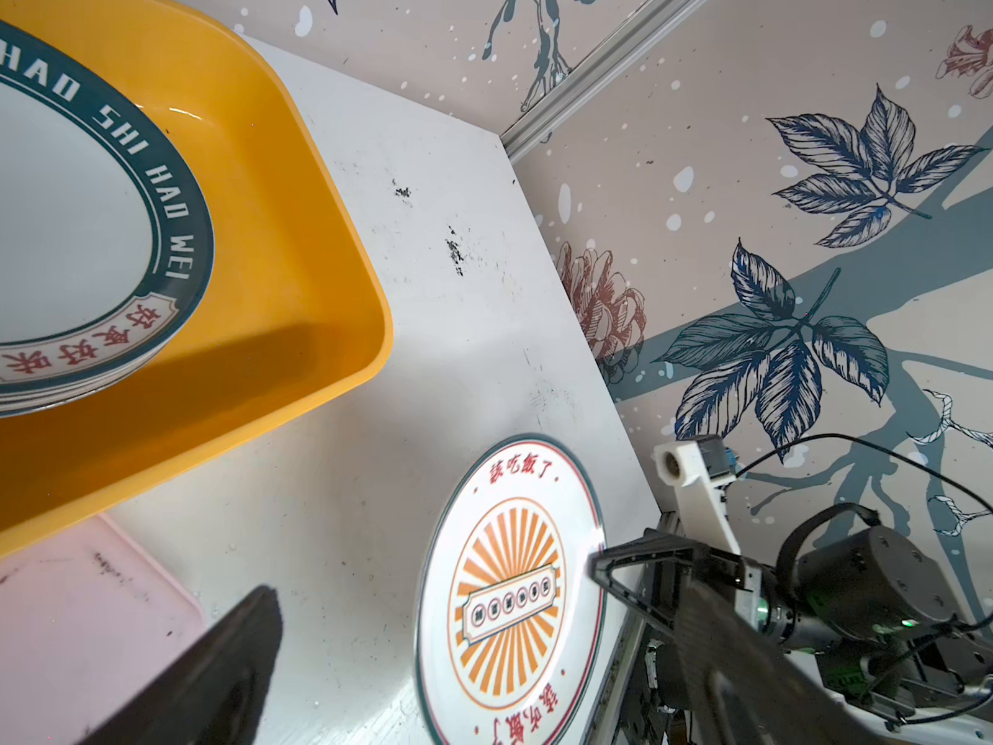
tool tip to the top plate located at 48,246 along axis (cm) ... 13.8
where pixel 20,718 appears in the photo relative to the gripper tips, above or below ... below
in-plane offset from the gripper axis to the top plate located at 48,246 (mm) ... 198 left / 46 up
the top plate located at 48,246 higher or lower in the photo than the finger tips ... higher
